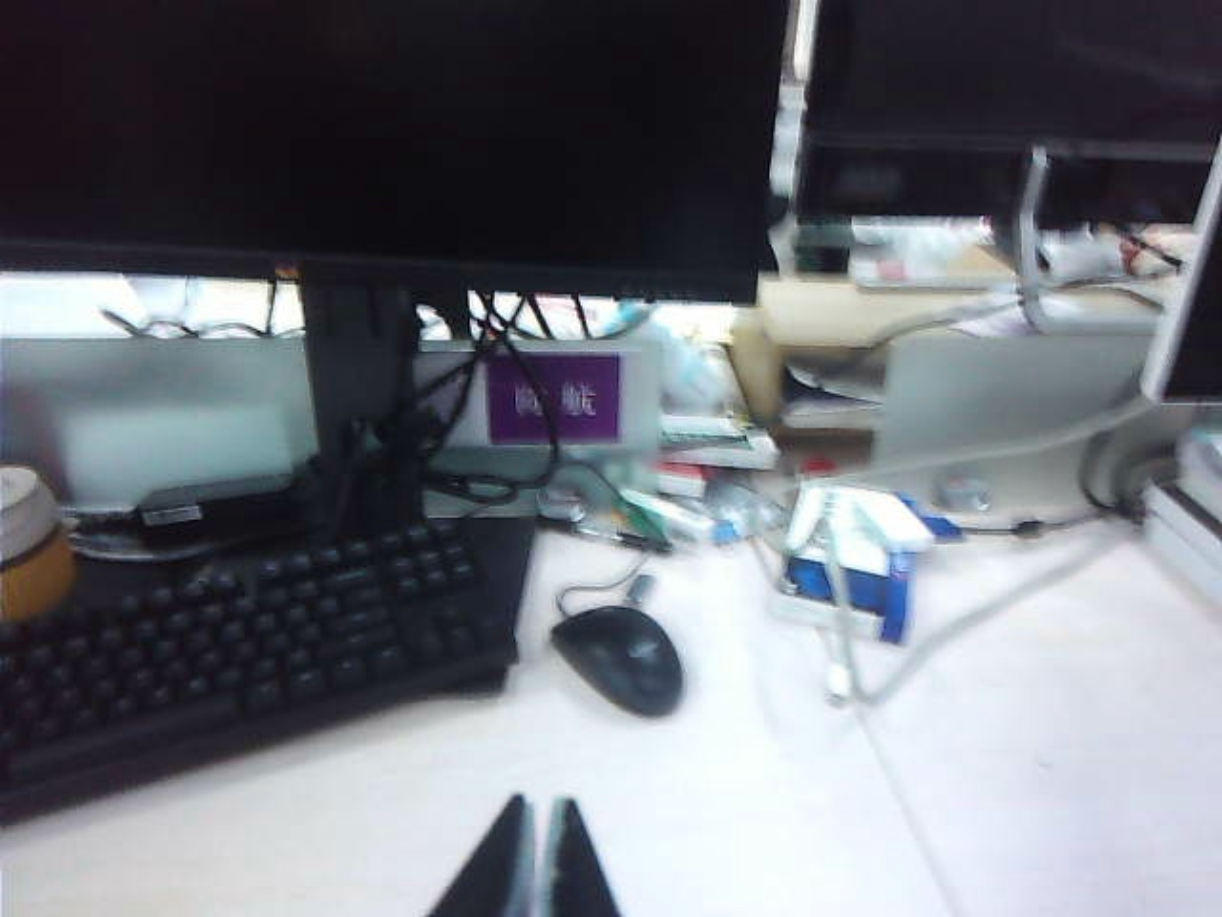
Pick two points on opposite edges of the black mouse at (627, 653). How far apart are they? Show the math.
Actual span ≈ 5.9 cm
Opposite edges: (595, 686), (657, 624)
Span in the image = √((657 − 595)² + (686 − 624)²) = 88 px
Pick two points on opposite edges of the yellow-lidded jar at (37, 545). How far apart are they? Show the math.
Actual span ≈ 9.0 cm
Opposite edges: (37, 474), (37, 614)
Span in the image = 614 − 474 = 140 px
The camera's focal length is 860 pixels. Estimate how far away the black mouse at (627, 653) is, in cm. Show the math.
Depth = focal length × actual span / span in the image = 860 × 5.9 / 88 = 57.7 cm
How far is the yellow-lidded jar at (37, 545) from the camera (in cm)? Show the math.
Depth = focal length × actual span / span in the image = 860 × 9.0 / 140 = 55.3 cm
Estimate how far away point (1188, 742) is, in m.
0.554
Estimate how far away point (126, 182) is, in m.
0.477
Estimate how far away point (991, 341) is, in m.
0.736
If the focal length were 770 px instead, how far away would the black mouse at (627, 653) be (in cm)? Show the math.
Depth = focal length × actual span / span in the image = 770 × 5.9 / 88 = 51.6 cm
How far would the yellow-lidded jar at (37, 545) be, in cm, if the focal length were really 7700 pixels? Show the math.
Depth = focal length × actual span / span in the image = 7700 × 9.0 / 140 = 495.0 cm
